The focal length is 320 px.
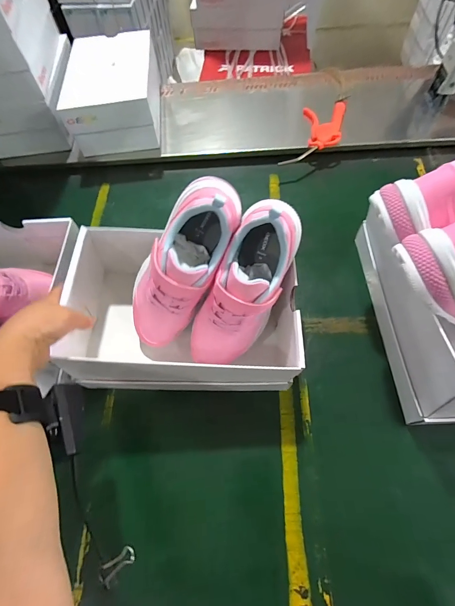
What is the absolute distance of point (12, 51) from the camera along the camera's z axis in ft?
1.75

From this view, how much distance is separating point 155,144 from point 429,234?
21.87 inches

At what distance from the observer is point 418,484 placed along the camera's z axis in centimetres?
41.0

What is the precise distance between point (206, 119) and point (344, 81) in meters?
0.34

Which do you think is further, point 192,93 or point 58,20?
point 58,20

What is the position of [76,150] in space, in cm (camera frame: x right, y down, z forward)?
(-32.3, -32.6, 68.7)

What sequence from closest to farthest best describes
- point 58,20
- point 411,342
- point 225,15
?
point 411,342 → point 225,15 → point 58,20

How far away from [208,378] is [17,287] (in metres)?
0.30

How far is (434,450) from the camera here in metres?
0.42

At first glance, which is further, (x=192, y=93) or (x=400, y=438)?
(x=192, y=93)

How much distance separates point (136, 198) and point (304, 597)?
0.68 m

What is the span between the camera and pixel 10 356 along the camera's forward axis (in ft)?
0.93

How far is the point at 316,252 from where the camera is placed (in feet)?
2.77

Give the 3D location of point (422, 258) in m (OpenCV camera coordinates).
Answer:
(0.196, -0.045, 0.323)

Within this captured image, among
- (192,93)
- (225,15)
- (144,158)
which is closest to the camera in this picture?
(144,158)

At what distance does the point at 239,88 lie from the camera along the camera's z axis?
0.78 meters

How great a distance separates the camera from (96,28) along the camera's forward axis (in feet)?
5.15

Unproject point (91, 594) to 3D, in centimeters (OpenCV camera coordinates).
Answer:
(-15.5, 33.2, 36.6)

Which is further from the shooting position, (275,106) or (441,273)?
(275,106)

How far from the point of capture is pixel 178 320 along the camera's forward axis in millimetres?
440

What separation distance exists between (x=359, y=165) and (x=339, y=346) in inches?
17.18

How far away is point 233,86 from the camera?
2.557 feet

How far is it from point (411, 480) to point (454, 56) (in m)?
0.78
